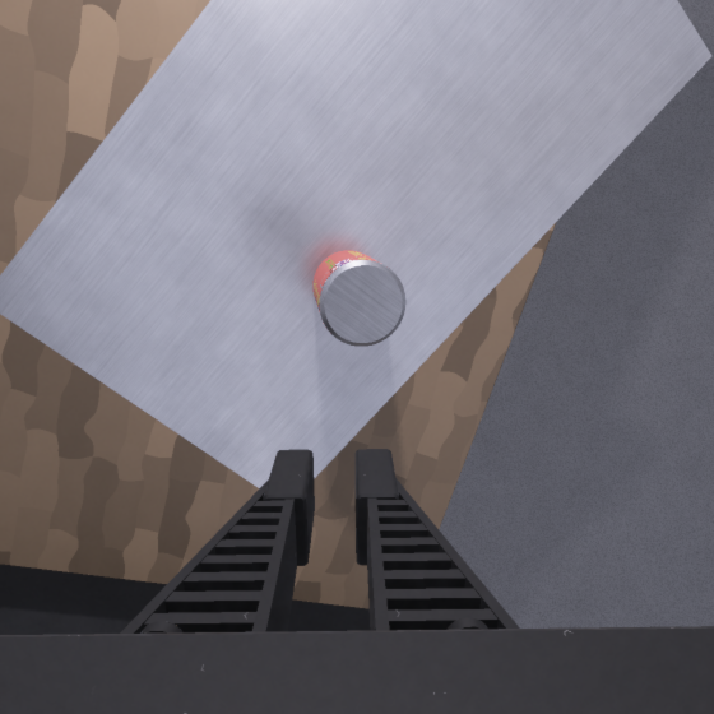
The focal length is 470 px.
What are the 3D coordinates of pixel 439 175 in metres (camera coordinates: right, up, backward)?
(0.084, 0.185, -0.478)

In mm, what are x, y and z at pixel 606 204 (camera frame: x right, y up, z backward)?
(718, 439, -1354)

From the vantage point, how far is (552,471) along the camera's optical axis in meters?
1.600

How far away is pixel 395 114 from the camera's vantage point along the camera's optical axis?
455 mm

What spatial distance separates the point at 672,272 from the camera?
144.7cm

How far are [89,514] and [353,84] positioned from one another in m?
0.534

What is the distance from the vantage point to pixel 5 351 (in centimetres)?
46.8

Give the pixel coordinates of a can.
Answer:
[358, 298]

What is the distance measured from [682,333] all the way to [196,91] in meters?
1.625

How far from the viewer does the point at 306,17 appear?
42.2cm

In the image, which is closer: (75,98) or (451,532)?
(75,98)

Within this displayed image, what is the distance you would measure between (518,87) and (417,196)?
142 millimetres

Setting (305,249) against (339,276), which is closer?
(339,276)

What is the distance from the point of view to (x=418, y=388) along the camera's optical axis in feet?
1.784

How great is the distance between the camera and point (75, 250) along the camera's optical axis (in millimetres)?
450

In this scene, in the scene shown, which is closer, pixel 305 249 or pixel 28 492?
pixel 305 249

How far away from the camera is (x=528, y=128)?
477 mm

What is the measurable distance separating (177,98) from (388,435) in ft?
1.325
